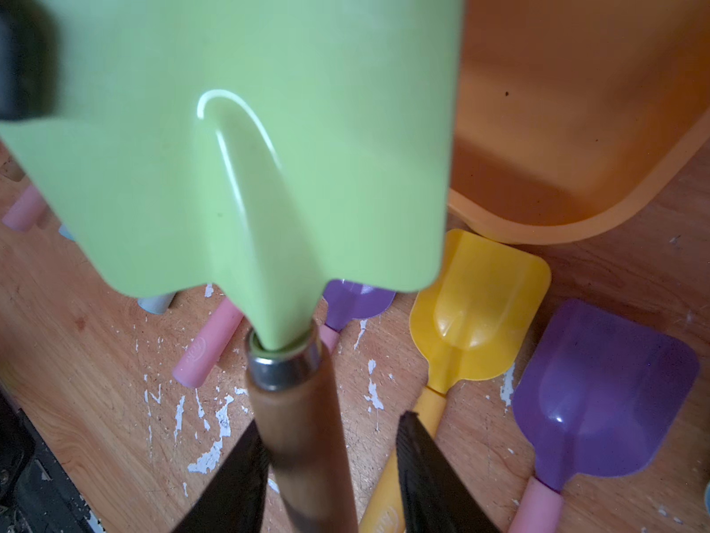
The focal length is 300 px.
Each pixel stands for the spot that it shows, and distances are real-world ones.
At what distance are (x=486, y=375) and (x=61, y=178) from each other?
222 millimetres

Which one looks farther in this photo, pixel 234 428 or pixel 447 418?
pixel 234 428

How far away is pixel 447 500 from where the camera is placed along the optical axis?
0.07 meters

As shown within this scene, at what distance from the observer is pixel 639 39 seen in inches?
8.48

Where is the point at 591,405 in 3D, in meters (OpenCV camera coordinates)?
(0.140, 0.077, 0.189)

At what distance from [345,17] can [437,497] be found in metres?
0.08

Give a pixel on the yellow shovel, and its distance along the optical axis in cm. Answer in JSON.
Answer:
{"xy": [471, 304], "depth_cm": 21.1}

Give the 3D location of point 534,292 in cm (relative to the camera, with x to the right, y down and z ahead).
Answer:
(11.0, 1.5, 19.2)

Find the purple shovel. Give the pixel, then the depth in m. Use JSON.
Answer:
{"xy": [600, 388], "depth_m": 0.188}

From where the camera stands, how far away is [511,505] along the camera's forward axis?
196 millimetres

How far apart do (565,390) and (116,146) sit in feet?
0.79

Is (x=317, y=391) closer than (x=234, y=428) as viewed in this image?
Yes

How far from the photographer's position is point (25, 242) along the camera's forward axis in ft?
1.19

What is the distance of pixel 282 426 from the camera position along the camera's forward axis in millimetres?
69

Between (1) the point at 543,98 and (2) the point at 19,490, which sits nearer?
(1) the point at 543,98

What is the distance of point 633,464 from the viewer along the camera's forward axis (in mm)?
177

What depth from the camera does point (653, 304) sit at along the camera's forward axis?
194 mm

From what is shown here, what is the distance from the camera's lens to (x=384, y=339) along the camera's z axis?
0.754 feet

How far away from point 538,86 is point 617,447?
0.735 ft
